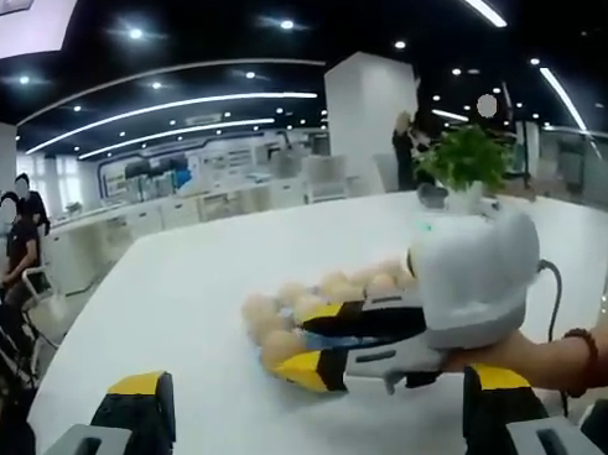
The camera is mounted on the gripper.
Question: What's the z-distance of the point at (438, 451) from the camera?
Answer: 0.4 ft

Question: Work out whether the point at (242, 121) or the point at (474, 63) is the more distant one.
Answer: the point at (242, 121)

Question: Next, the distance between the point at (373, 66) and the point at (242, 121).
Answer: 10.1 ft

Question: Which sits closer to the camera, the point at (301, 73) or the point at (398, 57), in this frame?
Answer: the point at (398, 57)

